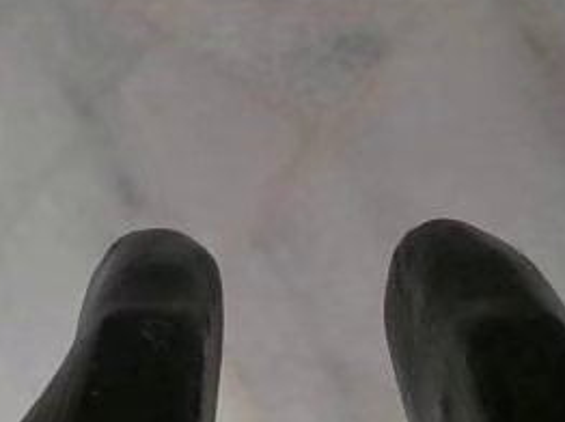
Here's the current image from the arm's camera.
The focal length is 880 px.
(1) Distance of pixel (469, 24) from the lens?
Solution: 68.4 centimetres.
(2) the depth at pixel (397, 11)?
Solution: 69.0 centimetres.
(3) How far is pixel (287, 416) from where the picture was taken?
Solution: 66.4 centimetres.
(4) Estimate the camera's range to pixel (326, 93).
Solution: 68.9 centimetres.
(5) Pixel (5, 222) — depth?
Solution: 70.9 centimetres.
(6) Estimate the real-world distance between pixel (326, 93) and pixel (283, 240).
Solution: 11.9 centimetres.
